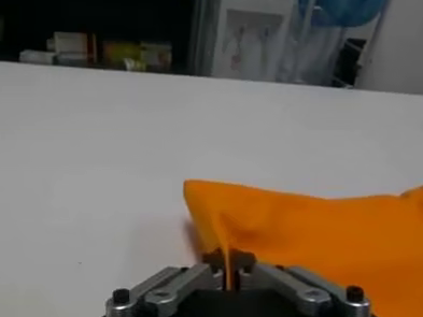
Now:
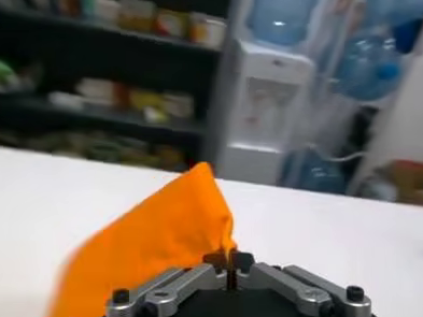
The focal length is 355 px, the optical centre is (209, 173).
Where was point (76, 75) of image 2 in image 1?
[48, 33]
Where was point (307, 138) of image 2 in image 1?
[294, 77]
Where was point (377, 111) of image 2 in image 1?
[363, 43]
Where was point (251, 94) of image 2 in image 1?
[232, 28]
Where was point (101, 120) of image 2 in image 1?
hidden
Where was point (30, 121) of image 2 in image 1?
hidden
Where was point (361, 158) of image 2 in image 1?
hidden
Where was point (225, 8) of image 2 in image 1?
out of view
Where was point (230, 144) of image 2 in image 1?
hidden
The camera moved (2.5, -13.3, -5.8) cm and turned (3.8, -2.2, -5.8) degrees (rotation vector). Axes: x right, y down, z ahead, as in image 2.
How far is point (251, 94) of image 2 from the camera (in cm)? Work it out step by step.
Same point in image 1: (232, 28)
Lens distortion: small
Without the rotation = (232, 28) rotated by (-3.8, 2.2, 5.8) degrees = (258, 58)
Shift in y = 58 - 94 = -36 px
Pixels from centre = 58 - 173 = -115 px
Depth = (focal length * move down - pixels from centre * move ahead) / shift = (355 * (-13.3) - (-115) * (-5.8)) / (-36) = (-4721.5 - 667) / (-36) = -5388.5 / (-36) = 149.7 cm
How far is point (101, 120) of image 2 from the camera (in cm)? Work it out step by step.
Same point in image 1: hidden, so can't triangulate
Estimated depth: about 157.3 cm
